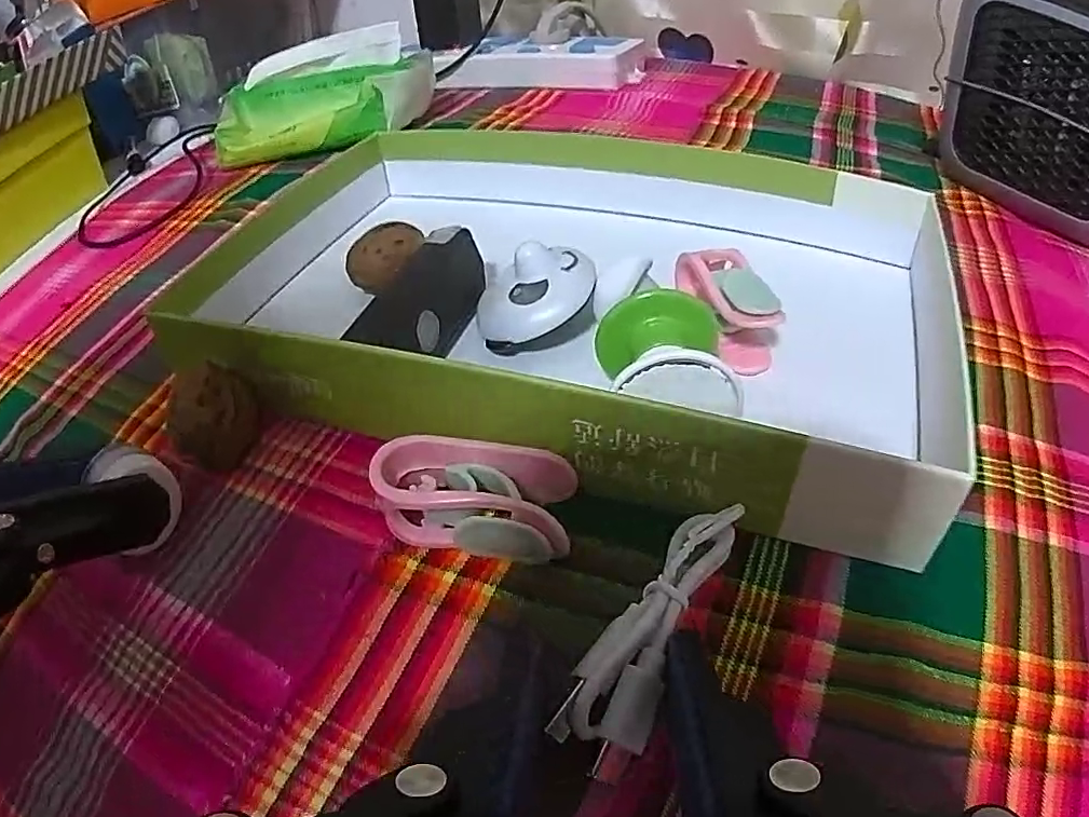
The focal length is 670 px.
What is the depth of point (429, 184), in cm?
27.6
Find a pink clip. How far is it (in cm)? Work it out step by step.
Pixel: (406, 474)
Edge pixels: (370, 485), (550, 503)
Size in pixels = sqrt((550 - 370)^2 + (503 - 485)^2) = 181 px
Real size ≈ 4.3 cm
Depth = focal length * real size / size in pixels = 670 * 4.3 / 181 = 15.9 cm
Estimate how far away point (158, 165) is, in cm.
40.2
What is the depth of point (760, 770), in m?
0.078
